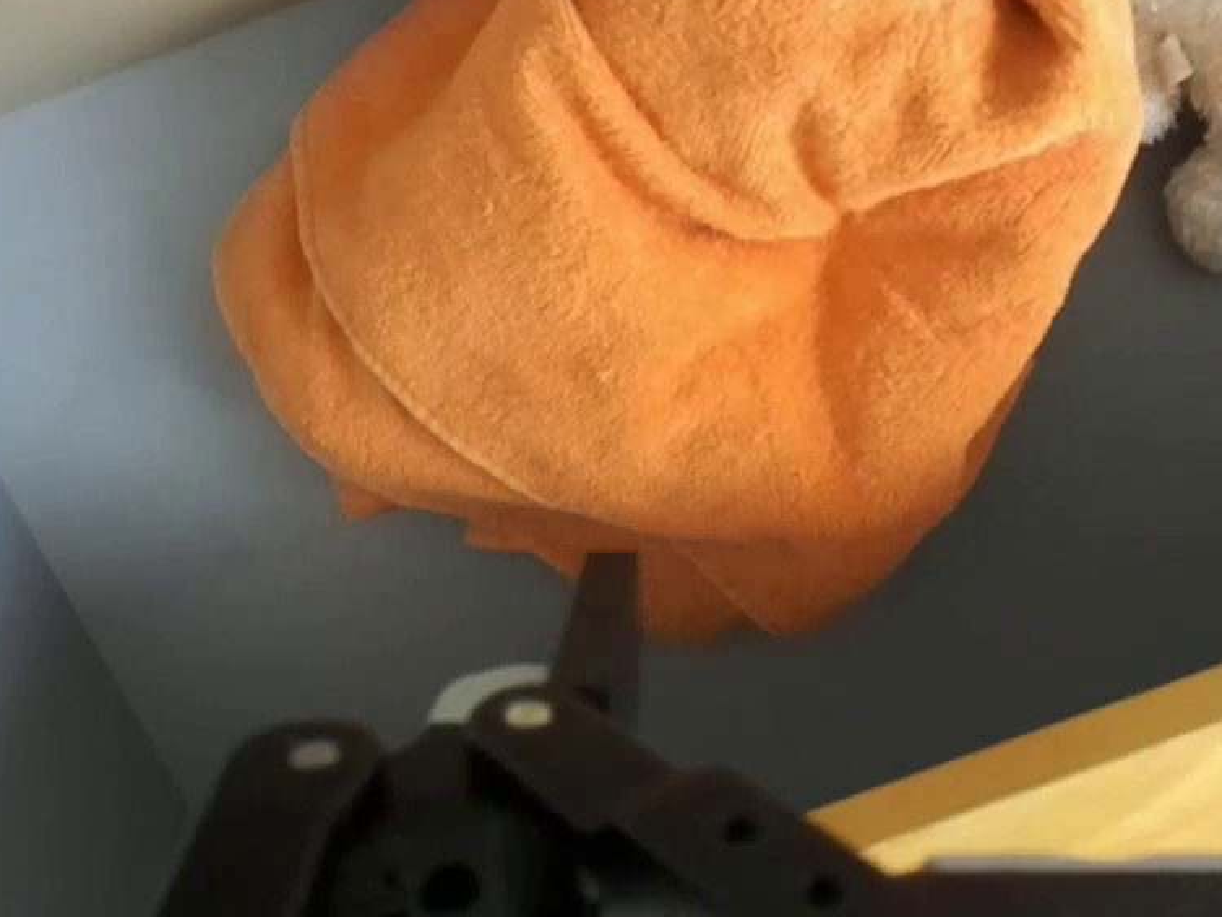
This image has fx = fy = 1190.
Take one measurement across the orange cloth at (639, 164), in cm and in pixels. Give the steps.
Actual span ≈ 22.8 cm
Edge pixels: (380, 32), (1028, 363)
Span in the image = sqrt((1028 - 380)^2 + (363 - 32)^2) = 728 px
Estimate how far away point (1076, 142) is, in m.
0.304
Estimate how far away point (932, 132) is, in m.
0.298
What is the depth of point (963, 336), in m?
0.334
